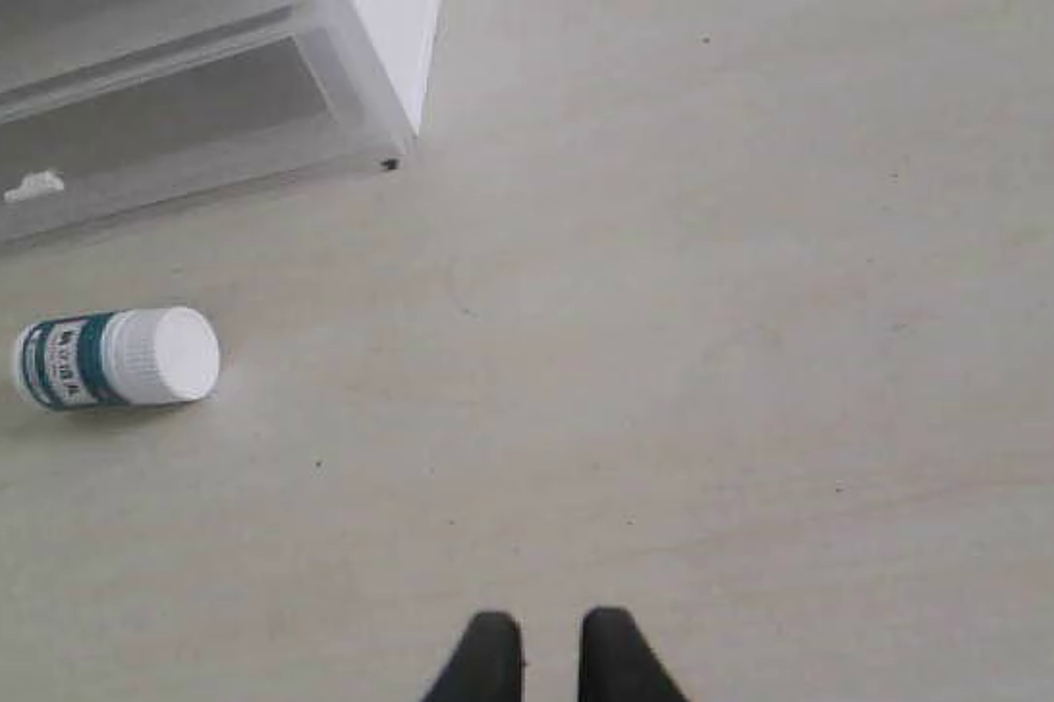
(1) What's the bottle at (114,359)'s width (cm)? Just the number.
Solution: 3.6
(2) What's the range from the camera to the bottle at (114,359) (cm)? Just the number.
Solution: 35.4
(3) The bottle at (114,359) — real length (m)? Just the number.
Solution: 0.077
